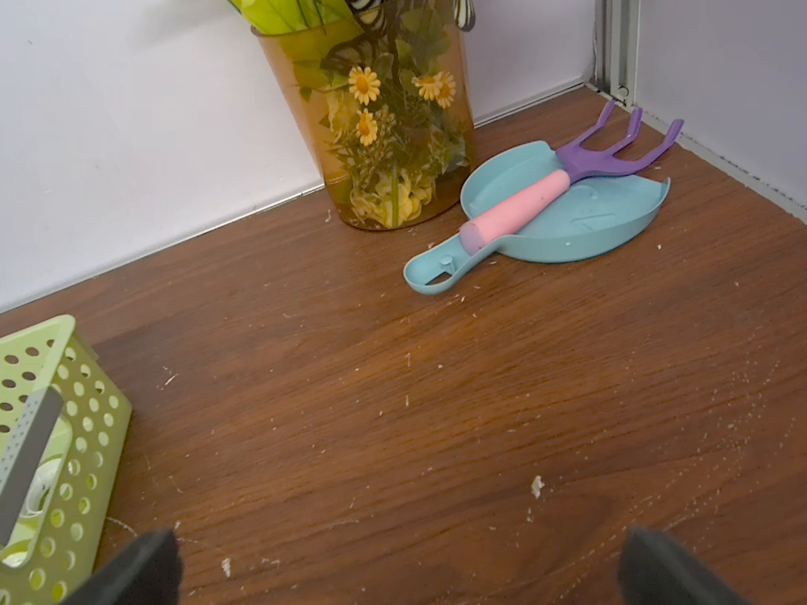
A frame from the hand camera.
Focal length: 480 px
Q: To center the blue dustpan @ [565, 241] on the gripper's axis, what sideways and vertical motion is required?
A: right by 12.0 cm, down by 3.3 cm
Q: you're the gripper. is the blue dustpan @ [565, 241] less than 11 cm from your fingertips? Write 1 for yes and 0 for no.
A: 0
